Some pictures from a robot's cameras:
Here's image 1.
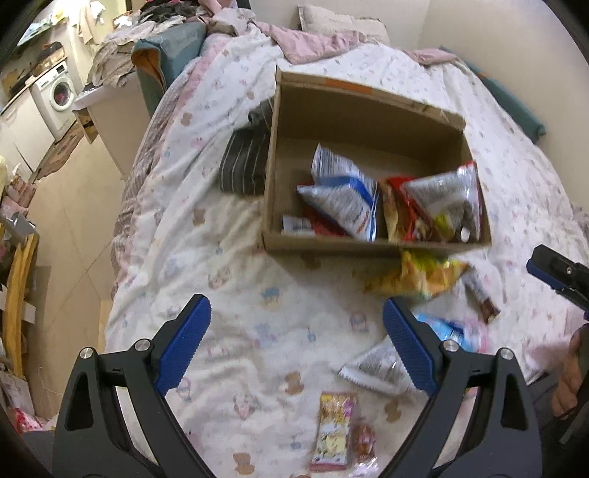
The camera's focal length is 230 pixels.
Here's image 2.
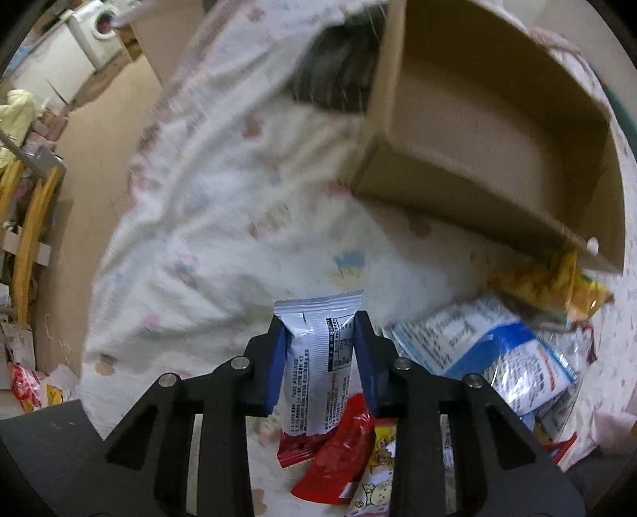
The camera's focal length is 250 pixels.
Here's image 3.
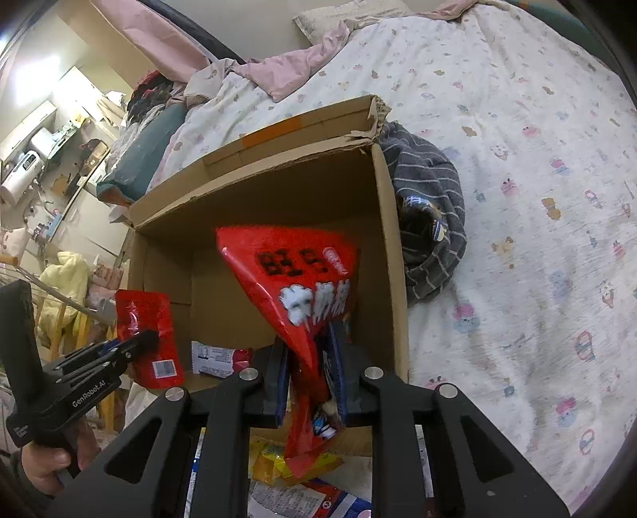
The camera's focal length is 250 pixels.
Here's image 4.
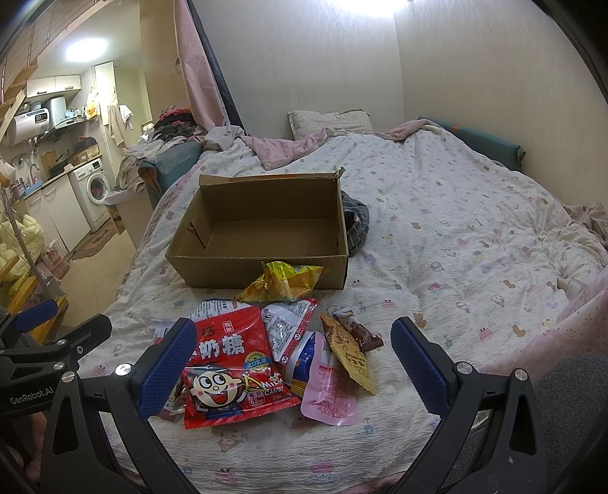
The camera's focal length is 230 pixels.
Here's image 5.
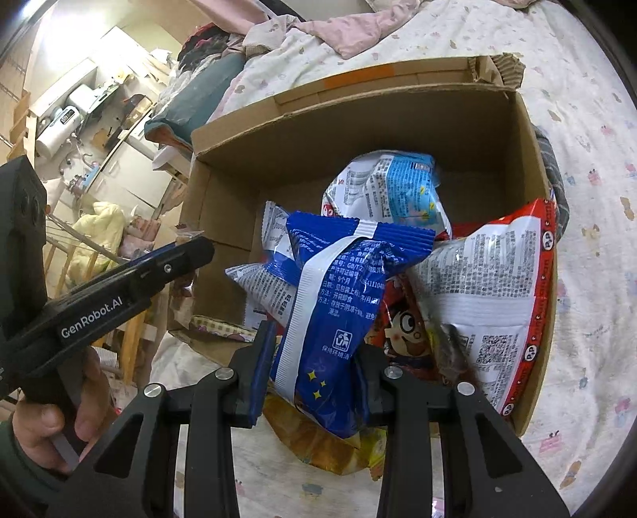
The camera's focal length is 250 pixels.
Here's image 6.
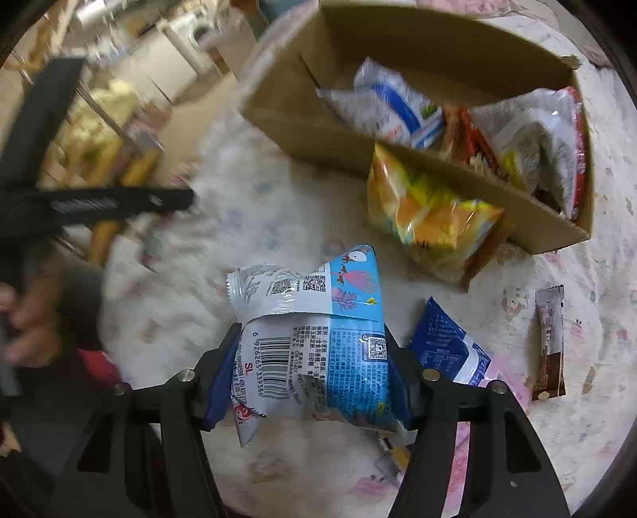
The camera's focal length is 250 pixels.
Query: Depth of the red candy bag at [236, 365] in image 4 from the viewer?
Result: about 20.2 centimeters
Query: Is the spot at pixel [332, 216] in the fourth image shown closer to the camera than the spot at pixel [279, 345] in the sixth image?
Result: no
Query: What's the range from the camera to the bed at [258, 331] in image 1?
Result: about 21.2 centimeters
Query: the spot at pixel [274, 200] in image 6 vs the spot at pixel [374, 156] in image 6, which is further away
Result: the spot at pixel [274, 200] in image 6
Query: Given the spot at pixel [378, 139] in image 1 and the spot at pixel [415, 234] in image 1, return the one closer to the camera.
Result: the spot at pixel [415, 234] in image 1
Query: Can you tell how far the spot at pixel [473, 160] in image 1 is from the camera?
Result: about 23.4 centimeters
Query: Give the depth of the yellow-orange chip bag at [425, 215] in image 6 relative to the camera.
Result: about 12.8 centimeters
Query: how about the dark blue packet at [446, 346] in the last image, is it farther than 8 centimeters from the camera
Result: yes
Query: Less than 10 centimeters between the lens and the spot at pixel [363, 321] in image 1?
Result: no
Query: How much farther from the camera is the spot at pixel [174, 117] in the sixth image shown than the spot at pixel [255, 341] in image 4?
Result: 139.5 centimeters
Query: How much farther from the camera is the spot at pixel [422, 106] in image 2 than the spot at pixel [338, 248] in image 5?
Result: 8.7 centimeters
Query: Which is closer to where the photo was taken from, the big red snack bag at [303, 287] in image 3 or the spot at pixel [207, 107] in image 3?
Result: the big red snack bag at [303, 287] in image 3
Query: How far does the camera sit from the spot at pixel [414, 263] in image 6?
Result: about 17.8 centimeters
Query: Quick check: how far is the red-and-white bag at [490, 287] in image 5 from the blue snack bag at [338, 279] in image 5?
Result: about 6.2 centimeters
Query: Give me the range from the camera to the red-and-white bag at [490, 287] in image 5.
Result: about 7.7 centimeters
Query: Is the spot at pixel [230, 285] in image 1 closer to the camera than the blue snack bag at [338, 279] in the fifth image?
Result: no
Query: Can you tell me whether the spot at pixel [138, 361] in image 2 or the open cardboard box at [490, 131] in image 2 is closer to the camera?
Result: the spot at pixel [138, 361] in image 2
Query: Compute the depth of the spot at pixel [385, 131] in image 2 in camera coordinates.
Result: about 8.7 centimeters
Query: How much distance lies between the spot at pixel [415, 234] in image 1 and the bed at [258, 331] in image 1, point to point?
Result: about 21.8 centimeters
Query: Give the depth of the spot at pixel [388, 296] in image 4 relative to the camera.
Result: about 33.5 centimeters
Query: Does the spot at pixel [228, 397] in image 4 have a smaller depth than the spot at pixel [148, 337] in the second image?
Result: no
